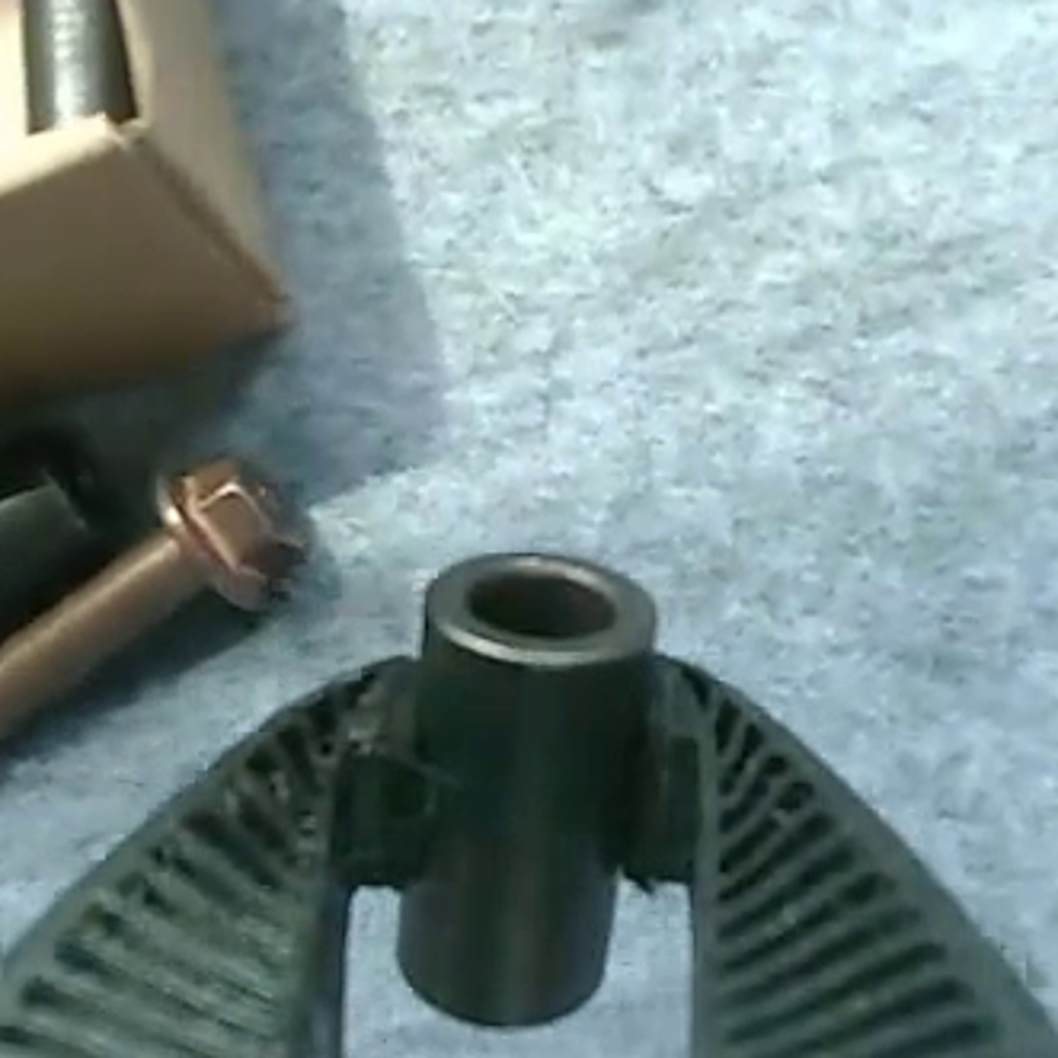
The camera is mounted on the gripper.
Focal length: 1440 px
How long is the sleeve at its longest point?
approximately 0.037 m

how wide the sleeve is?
approximately 0.016 m

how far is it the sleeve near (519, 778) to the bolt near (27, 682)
approximately 0.092 m

